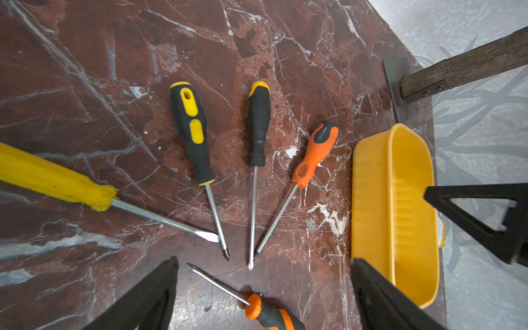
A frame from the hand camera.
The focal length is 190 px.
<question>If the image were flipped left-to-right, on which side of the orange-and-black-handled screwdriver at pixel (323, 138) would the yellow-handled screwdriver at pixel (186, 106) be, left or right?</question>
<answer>right</answer>
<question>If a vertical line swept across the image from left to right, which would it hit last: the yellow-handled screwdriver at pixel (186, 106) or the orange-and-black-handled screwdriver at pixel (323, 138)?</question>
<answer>the orange-and-black-handled screwdriver</answer>
